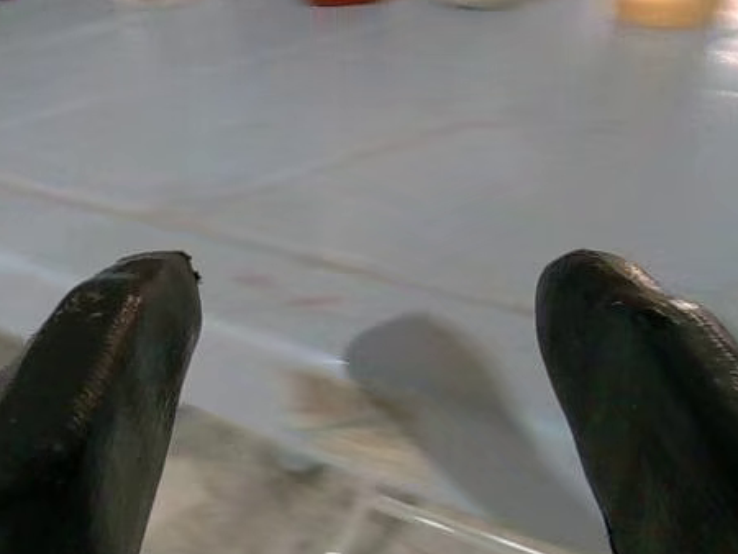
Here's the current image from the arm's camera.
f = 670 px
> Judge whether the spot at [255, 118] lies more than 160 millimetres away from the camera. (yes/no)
yes
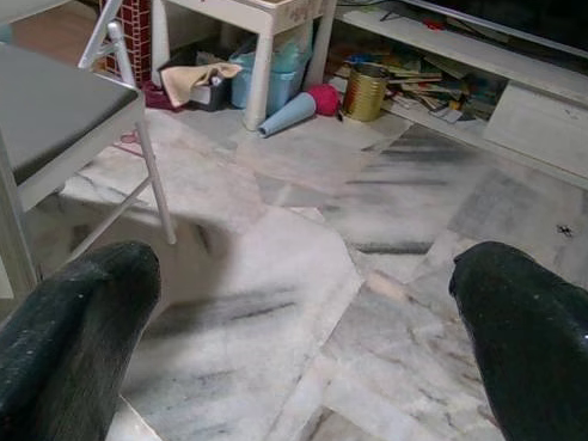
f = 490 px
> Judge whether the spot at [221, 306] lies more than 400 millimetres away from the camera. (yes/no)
yes
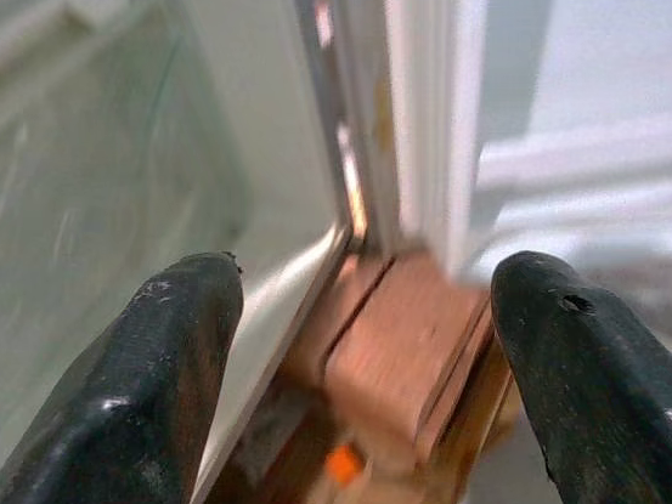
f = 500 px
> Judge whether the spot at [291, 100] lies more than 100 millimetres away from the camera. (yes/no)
yes
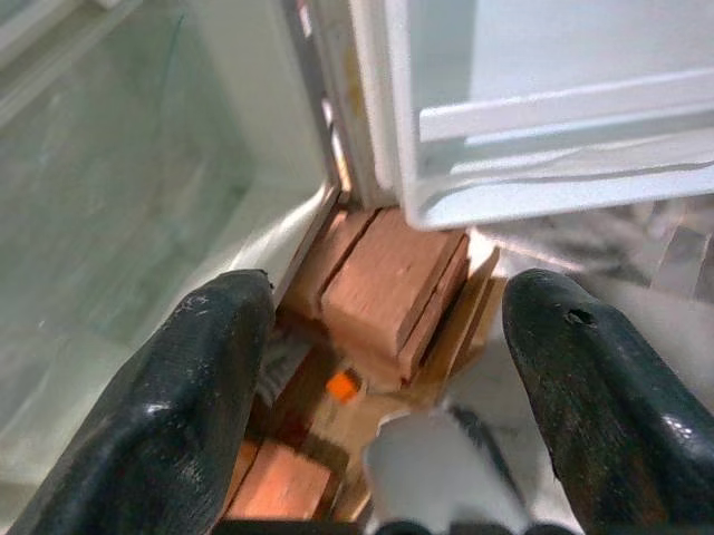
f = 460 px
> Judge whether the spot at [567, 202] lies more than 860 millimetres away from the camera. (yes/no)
no
